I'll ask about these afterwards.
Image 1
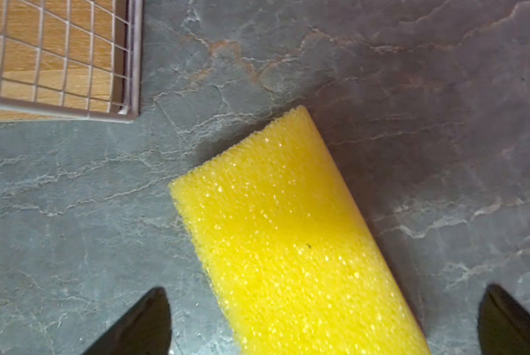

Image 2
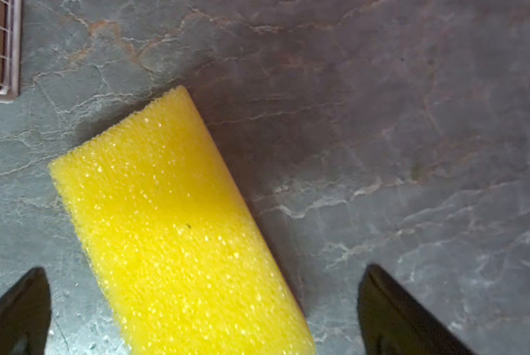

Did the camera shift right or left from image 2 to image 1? left
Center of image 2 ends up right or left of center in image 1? right
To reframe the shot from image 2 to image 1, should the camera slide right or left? left
